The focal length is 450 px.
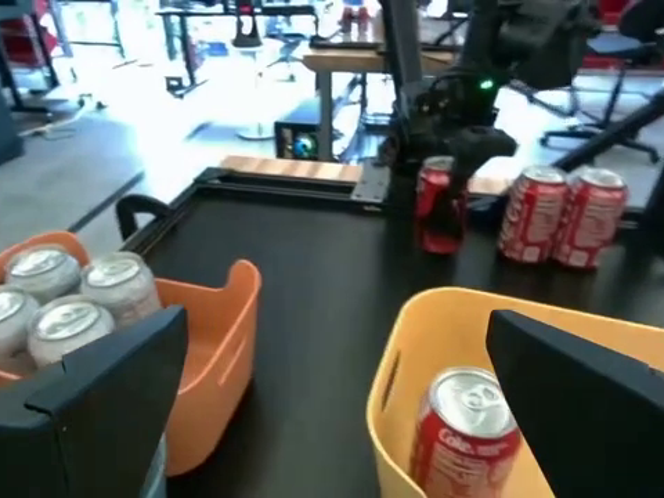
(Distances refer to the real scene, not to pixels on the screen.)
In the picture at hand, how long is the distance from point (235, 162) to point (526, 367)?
2.999 feet

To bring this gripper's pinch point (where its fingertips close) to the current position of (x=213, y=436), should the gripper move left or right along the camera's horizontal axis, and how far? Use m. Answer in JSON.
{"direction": "left", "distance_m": 0.105}

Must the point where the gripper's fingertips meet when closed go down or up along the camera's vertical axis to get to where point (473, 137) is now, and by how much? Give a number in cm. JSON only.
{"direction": "up", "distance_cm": 13.9}

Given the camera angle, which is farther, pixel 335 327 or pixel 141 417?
pixel 335 327

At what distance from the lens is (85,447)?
0.205ft

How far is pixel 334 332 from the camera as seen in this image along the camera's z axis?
52.5cm

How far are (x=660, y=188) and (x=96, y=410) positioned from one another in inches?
31.46

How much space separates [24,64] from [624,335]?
5.160 m

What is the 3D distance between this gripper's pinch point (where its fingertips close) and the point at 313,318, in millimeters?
441

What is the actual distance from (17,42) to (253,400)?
490.4 centimetres

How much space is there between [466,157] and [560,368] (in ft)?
1.445

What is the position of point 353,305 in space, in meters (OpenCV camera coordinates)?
(0.026, 0.071, 0.569)

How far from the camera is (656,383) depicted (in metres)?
0.072

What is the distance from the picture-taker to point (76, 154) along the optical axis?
3214 mm

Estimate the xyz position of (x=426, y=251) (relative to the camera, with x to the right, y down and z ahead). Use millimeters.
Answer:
(137, 3, 668)

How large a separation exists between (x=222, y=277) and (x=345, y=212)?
0.253m

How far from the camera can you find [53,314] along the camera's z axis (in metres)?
0.373

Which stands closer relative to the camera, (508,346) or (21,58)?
(508,346)

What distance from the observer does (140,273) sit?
1.397 ft

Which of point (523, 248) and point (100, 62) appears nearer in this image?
point (523, 248)

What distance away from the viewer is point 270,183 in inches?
33.52

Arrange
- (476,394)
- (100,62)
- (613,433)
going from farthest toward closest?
(100,62), (476,394), (613,433)

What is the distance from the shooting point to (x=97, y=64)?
15.457ft

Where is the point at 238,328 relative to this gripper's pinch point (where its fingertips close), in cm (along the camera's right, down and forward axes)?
(-8.1, 4.6, 26.0)

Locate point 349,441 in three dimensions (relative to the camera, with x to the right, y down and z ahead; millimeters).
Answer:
(15, 176, 407)

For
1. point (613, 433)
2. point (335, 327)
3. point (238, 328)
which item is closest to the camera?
point (613, 433)

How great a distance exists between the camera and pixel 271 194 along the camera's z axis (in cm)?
80.9
